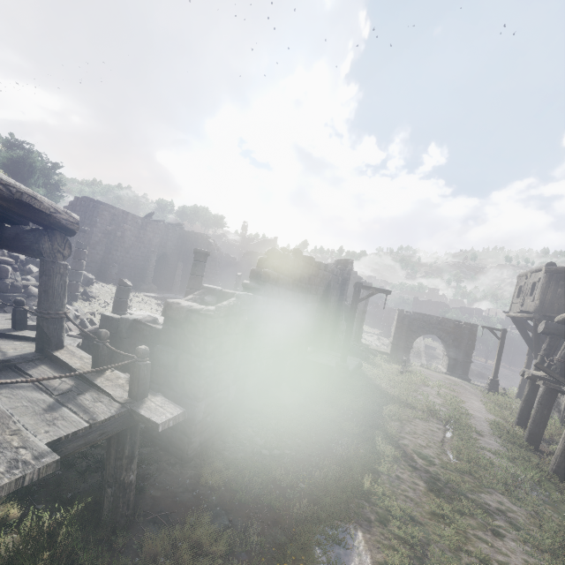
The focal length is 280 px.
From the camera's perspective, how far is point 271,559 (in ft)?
13.6

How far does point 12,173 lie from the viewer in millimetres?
29297

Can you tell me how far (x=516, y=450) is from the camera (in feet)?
30.1

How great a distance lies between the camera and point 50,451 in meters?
3.03

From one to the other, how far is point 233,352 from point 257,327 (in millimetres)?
1814

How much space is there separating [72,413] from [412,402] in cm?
1234

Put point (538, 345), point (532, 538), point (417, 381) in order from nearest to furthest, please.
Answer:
point (532, 538) → point (417, 381) → point (538, 345)

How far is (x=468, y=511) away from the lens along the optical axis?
5.86 metres

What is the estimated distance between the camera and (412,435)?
29.3 ft

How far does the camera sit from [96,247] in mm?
23016

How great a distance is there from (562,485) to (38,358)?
43.6 ft

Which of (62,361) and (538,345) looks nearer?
(62,361)

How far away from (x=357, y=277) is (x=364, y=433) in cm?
2651

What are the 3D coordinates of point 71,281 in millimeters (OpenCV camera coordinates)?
(-9589, -60, 12812)

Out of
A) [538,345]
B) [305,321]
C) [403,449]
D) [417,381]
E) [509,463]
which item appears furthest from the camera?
[538,345]

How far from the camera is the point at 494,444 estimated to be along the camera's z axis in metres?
9.57

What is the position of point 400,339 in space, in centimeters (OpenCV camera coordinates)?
(1265, 611, 3031)

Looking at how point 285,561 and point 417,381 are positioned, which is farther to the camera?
point 417,381

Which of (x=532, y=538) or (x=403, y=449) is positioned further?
(x=403, y=449)

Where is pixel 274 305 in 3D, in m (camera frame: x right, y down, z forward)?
(-0.25, 0.75, 9.41)

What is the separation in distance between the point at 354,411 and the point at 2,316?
429 inches

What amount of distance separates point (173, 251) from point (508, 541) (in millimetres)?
31531

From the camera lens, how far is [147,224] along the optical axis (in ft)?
90.2
